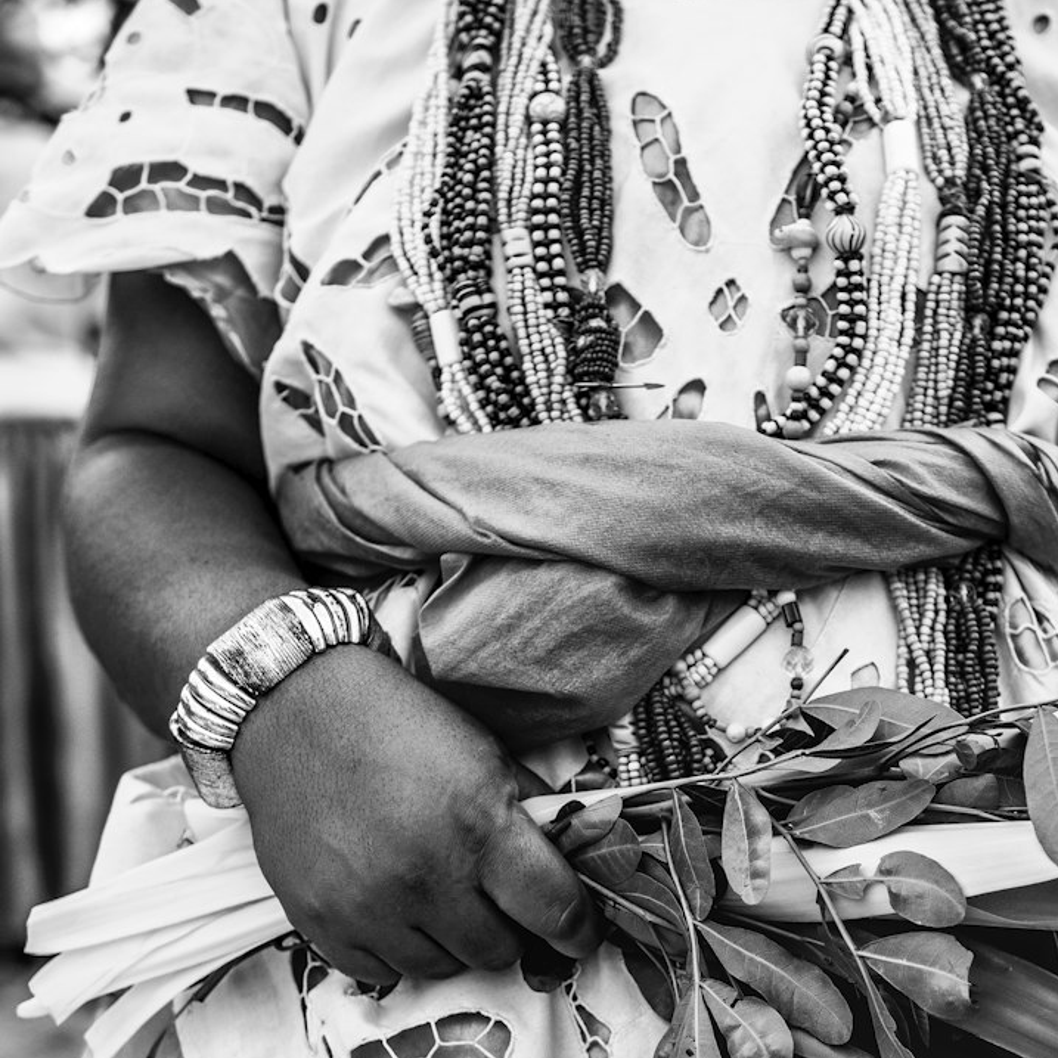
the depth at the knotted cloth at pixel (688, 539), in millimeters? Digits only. 1059
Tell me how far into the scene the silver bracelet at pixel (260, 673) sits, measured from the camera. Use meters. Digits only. 1.075
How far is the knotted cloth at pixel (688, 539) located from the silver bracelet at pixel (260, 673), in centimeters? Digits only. 16.7
